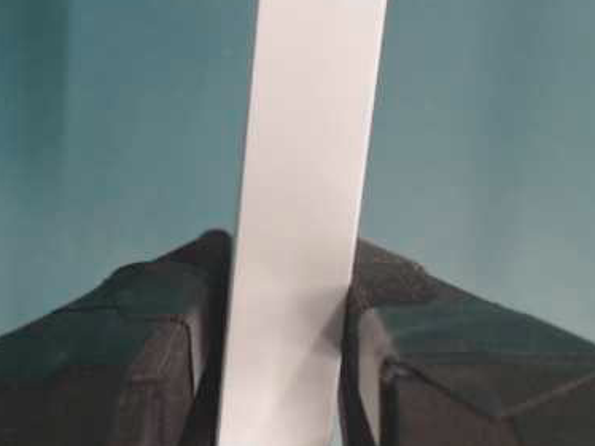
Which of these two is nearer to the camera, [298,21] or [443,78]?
[298,21]

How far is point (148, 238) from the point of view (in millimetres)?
385

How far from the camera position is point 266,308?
127 millimetres

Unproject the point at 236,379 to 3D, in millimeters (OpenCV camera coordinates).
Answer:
(-8, 20, 129)

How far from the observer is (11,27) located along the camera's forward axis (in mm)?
364

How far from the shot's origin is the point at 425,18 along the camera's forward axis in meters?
0.37

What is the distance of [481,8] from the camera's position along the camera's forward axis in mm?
368

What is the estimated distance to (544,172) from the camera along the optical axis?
15.12 inches

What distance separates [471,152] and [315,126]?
0.884 feet

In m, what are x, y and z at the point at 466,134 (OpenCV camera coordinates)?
(0.063, -0.033, 0.380)

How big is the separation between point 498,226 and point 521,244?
11mm

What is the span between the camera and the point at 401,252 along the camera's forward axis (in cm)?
39.0

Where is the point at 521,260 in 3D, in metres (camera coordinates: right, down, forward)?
(0.086, 0.014, 0.392)

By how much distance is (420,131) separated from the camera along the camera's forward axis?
37.9 cm

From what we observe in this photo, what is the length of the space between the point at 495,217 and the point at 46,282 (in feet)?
0.57

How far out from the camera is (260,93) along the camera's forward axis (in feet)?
0.39

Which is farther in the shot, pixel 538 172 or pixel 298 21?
pixel 538 172

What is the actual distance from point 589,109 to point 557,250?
0.06 metres

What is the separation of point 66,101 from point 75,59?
0.052ft

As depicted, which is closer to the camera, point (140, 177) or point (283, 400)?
point (283, 400)

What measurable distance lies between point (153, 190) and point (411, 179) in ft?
0.32
